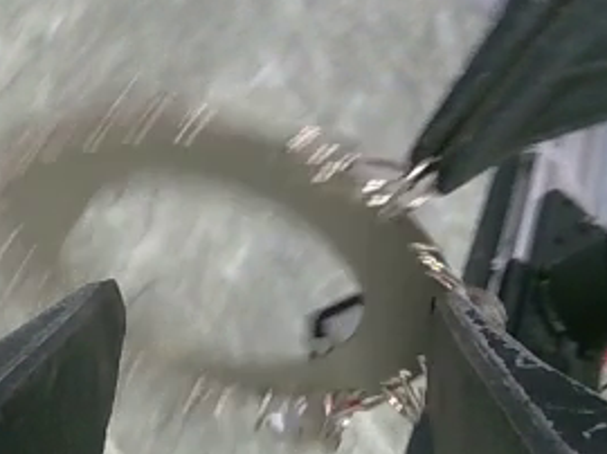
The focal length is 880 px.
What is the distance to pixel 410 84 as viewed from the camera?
0.623 metres

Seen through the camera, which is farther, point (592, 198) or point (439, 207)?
point (592, 198)

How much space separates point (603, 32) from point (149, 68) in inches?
13.57

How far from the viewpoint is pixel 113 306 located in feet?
0.481

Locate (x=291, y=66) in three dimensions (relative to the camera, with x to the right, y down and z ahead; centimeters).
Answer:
(-0.8, -10.3, 56.1)

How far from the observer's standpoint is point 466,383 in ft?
0.377

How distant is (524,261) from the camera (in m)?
0.594

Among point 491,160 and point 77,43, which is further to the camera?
point 77,43

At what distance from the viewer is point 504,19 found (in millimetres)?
193

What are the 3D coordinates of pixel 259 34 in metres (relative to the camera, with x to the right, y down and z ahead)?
(-0.028, -0.123, 0.558)

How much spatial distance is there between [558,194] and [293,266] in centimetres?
25.9

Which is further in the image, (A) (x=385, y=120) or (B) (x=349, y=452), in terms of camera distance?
(A) (x=385, y=120)

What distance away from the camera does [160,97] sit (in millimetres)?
487

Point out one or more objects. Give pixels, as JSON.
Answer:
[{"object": "small dark fob", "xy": [342, 320]}]

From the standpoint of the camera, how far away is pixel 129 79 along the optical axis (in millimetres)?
481

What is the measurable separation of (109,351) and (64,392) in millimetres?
25

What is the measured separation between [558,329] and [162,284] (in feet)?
0.874

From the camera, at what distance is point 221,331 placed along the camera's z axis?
1.441 ft
